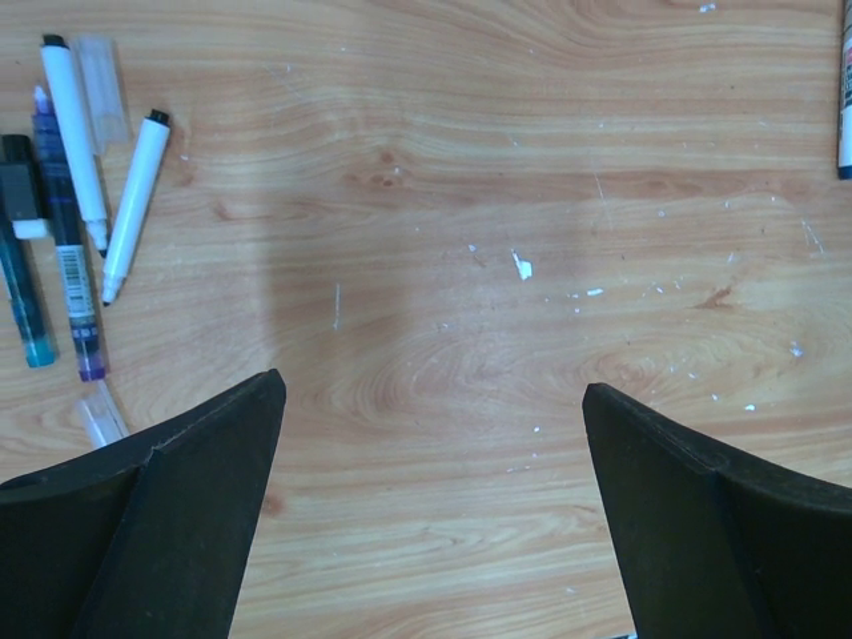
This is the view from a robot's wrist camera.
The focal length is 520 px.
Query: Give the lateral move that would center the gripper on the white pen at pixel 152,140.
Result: Roughly 11.8 cm to the left.
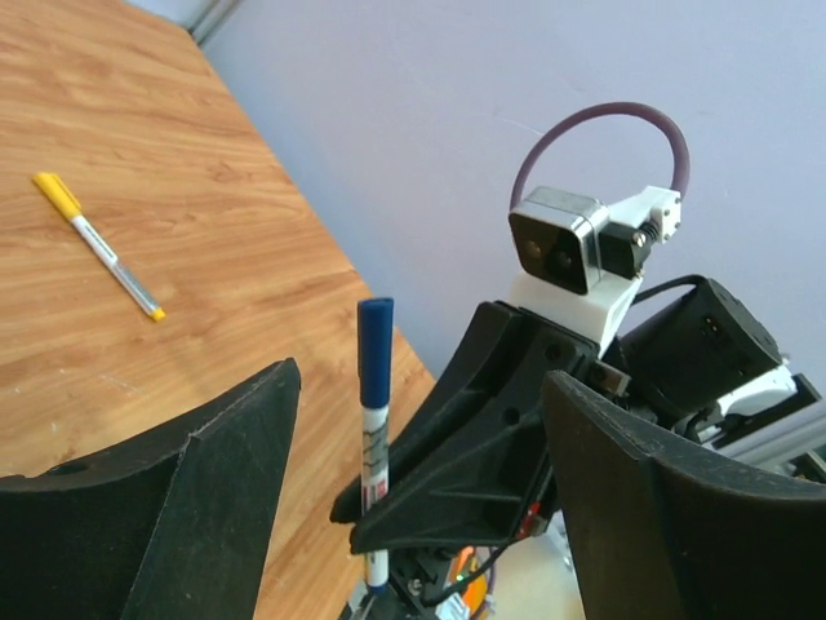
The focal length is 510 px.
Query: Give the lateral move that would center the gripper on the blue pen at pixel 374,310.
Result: Roughly 1.5 cm to the left.
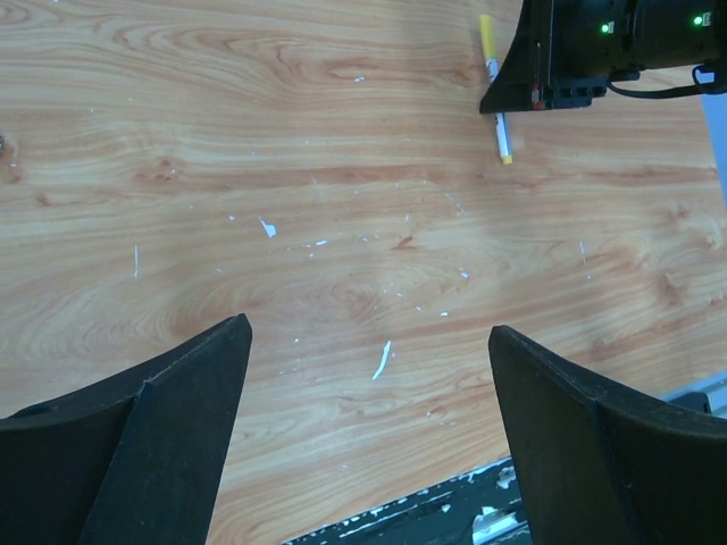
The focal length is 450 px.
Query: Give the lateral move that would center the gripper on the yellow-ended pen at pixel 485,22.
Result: Roughly 11.0 cm to the right.
